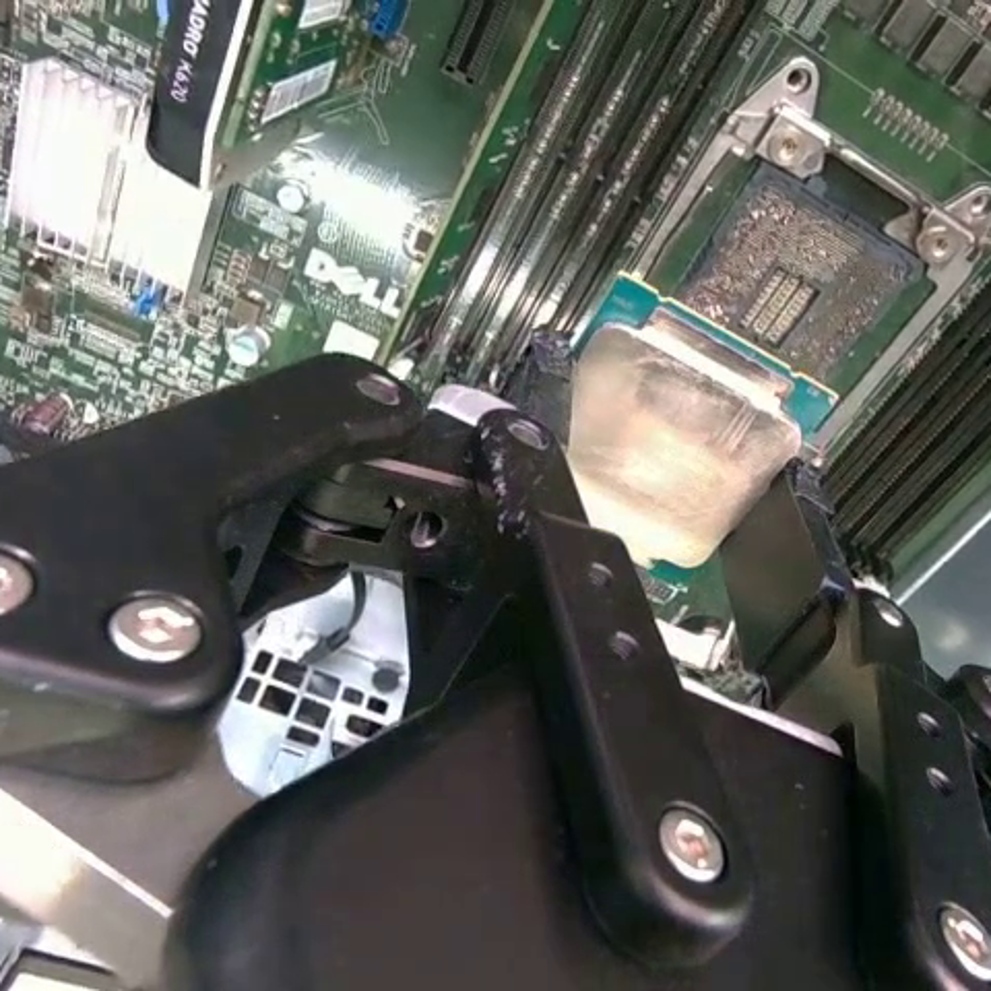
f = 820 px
The finned heatsink located at (91, 197) has a width of four centimetres.
